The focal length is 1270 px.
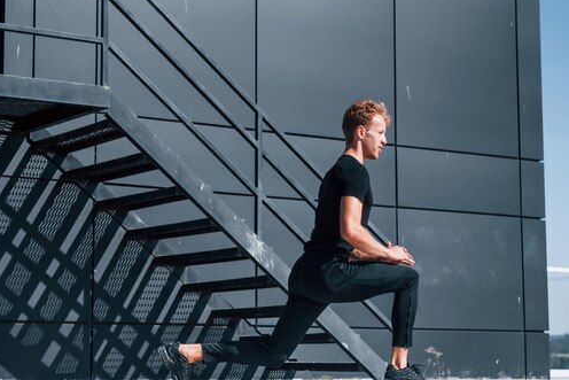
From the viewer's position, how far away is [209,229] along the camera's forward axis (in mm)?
11204

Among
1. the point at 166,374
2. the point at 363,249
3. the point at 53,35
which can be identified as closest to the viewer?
the point at 363,249

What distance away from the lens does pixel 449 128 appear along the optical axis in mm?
15105

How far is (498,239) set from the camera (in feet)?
50.5

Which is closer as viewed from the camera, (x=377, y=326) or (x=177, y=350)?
(x=177, y=350)

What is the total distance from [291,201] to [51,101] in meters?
3.94

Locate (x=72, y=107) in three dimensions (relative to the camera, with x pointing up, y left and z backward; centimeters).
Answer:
(71, 182, -1087)

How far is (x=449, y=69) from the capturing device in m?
15.2

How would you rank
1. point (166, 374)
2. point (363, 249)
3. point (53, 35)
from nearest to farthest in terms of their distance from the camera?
1. point (363, 249)
2. point (53, 35)
3. point (166, 374)

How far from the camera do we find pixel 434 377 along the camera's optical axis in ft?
48.0

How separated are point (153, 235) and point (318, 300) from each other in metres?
3.51

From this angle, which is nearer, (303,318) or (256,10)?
(303,318)

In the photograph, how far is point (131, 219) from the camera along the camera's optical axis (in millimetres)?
12375

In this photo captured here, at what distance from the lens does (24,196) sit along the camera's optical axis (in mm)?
11816

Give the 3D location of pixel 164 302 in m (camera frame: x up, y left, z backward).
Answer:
(-1.12, 1.19, -12.60)

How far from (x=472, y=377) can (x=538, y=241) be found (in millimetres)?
2006

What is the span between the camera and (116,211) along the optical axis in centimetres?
1230

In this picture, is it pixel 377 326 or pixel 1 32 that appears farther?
pixel 377 326

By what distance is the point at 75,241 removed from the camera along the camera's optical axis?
39.7 feet

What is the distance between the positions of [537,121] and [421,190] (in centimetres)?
206

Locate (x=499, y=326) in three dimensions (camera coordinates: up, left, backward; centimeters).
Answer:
(-164, -258, -1526)

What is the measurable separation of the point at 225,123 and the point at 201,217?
1.09m

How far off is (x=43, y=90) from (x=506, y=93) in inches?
278
